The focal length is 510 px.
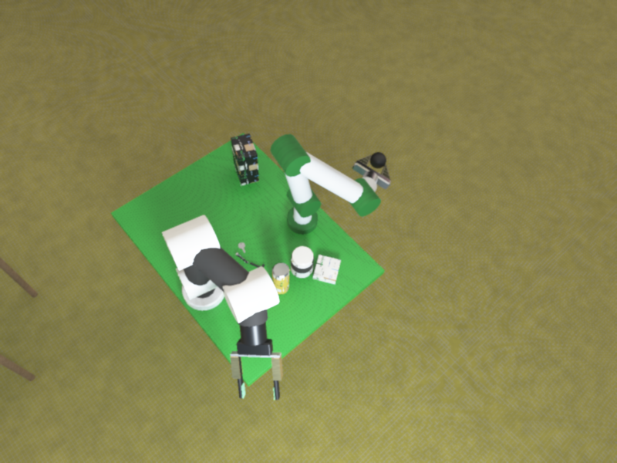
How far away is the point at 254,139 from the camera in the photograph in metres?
2.801

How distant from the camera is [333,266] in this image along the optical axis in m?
1.695

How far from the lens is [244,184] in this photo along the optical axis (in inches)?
73.48

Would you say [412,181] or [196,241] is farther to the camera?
[412,181]

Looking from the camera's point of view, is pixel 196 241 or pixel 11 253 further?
pixel 11 253

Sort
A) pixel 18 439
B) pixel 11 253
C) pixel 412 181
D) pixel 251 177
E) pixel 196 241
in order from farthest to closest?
pixel 412 181 > pixel 11 253 > pixel 18 439 > pixel 251 177 > pixel 196 241

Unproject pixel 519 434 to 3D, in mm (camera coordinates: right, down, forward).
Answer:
(869, 837, 2088)

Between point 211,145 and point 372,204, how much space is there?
146.8 cm

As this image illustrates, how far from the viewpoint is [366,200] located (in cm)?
152.2

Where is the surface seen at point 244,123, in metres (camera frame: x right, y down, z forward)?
(-0.358, -0.606, 2.853)

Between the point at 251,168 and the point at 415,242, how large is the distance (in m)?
1.064

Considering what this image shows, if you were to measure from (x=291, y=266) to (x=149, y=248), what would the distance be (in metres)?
0.488

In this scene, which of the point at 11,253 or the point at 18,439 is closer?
the point at 18,439

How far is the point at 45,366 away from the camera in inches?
83.98

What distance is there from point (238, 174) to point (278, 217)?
21.9 cm

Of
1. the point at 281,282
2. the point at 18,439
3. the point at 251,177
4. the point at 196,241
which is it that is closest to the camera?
the point at 196,241

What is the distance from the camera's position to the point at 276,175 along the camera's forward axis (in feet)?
6.230

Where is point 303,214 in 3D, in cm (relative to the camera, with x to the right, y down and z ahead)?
(-1.6, -5.7, 166.0)

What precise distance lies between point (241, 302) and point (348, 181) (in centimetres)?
51.4

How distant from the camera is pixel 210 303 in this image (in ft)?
5.233

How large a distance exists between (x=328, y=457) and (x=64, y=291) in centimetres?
137.4

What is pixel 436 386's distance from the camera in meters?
2.169

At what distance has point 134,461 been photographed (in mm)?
1969
